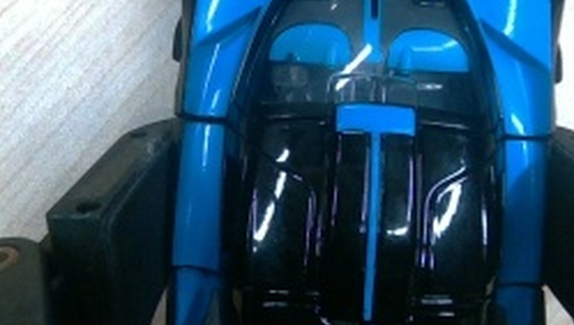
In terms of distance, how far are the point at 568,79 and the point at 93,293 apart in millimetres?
103

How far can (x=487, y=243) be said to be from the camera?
0.244ft

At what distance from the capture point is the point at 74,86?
0.367 feet

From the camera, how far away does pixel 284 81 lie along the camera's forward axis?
7.7 centimetres

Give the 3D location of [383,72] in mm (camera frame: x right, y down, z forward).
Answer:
(15, -14, 75)

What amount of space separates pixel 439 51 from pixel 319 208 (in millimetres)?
30

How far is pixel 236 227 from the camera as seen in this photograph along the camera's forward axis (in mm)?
77

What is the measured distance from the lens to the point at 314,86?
7.6 cm

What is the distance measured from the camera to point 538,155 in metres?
0.076

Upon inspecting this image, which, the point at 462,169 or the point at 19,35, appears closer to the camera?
the point at 462,169

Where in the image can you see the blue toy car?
(369, 102)

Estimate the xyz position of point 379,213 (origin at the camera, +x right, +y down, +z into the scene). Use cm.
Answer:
(1.3, 0.7, 7.0)

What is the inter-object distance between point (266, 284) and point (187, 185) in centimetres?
1.9

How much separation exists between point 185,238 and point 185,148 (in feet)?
0.045

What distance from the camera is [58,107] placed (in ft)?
0.367

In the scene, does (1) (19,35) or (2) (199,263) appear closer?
(2) (199,263)

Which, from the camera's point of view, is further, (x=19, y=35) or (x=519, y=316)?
(x=19, y=35)

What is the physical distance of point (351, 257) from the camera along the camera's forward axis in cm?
7.1
